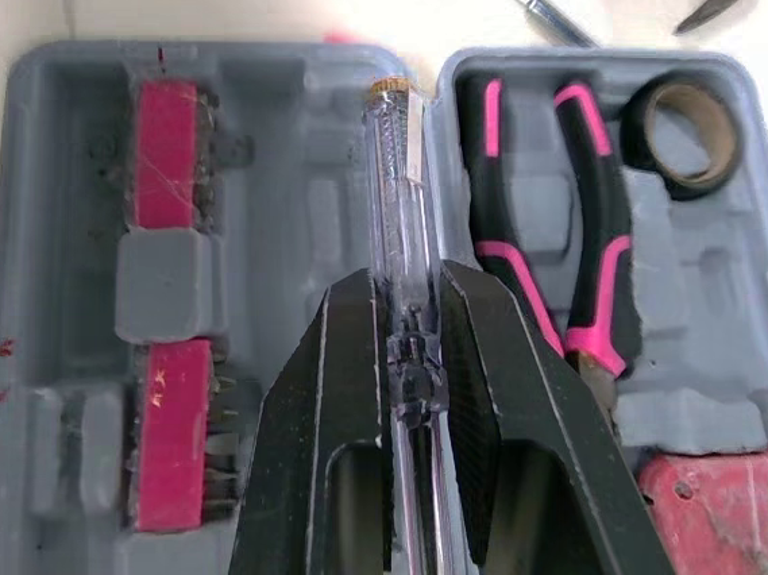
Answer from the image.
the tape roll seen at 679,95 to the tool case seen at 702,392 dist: 10.1 centimetres
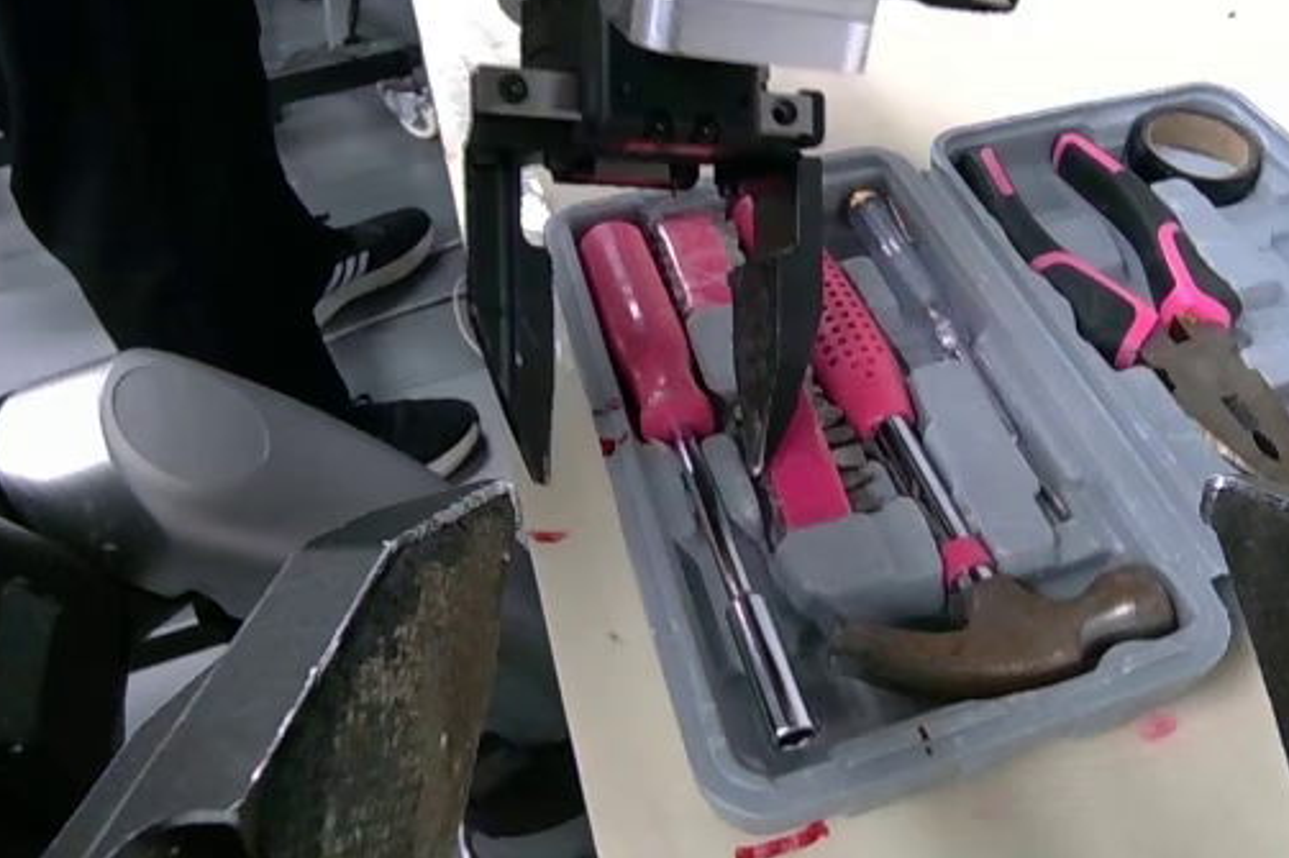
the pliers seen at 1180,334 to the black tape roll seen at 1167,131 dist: 10.4 centimetres
